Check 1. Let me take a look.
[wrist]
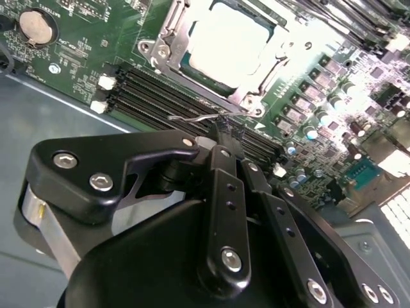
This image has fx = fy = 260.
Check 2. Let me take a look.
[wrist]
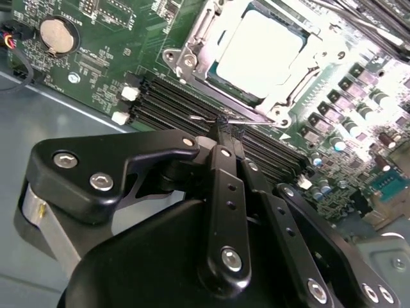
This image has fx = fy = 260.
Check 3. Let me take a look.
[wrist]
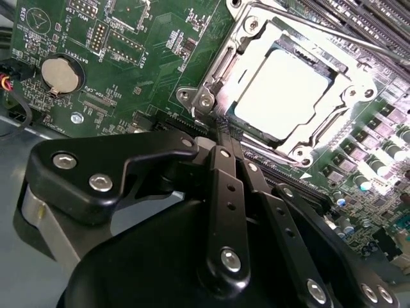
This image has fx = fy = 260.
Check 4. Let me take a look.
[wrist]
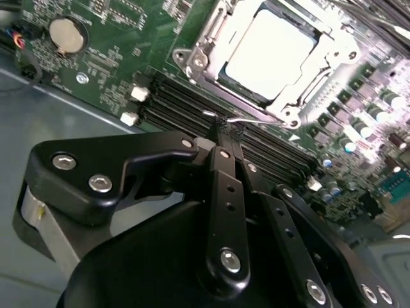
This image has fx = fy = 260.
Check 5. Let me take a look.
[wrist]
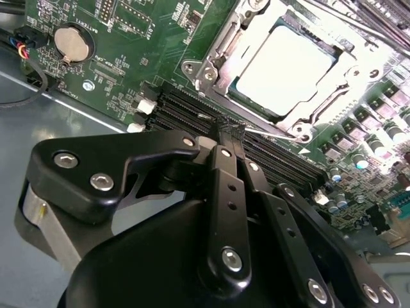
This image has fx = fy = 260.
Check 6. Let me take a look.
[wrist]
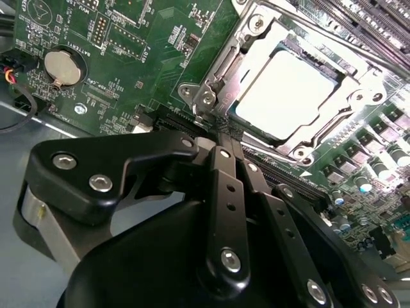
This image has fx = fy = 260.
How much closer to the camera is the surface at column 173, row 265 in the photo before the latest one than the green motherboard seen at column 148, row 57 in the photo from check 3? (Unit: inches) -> 3.1 inches
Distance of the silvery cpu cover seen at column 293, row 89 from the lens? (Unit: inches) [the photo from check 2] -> ~6.7 inches
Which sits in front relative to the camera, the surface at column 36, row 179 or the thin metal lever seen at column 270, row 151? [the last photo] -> the surface at column 36, row 179
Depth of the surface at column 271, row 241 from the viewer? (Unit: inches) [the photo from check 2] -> ~3.1 inches
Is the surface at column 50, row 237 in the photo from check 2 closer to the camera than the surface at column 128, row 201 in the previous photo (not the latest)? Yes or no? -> yes
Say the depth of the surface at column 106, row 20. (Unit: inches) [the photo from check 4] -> ~6.1 inches
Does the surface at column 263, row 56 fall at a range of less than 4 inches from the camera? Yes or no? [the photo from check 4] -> no
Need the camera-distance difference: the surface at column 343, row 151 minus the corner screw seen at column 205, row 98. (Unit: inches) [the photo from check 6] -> ~0.9 inches
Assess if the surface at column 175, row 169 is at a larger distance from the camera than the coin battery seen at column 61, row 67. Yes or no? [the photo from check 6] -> no
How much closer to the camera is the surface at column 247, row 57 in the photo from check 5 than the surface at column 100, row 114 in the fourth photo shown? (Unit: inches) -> 1.6 inches
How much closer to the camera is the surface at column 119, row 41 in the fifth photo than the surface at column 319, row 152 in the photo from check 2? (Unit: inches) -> 2.1 inches
